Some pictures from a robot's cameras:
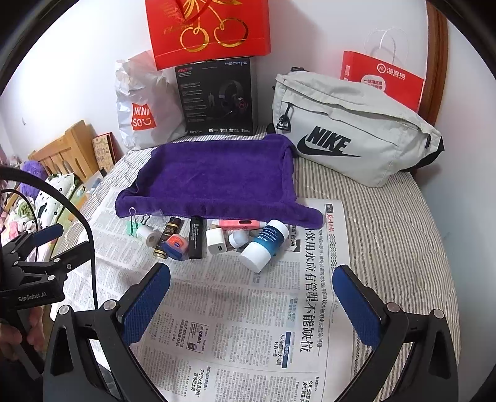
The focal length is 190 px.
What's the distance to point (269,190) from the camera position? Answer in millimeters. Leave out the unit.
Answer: 361
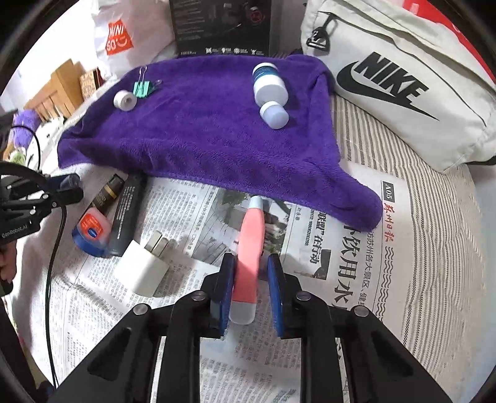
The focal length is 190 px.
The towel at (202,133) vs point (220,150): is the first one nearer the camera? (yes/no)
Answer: no
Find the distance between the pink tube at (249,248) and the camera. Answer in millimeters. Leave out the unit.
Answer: 122
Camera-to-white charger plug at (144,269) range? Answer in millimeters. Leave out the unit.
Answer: 99
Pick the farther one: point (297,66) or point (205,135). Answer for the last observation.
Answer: point (297,66)
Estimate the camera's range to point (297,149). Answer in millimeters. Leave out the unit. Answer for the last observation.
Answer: 166
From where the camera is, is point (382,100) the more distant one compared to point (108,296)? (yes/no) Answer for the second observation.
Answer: yes
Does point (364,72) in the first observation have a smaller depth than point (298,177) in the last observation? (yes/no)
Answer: no
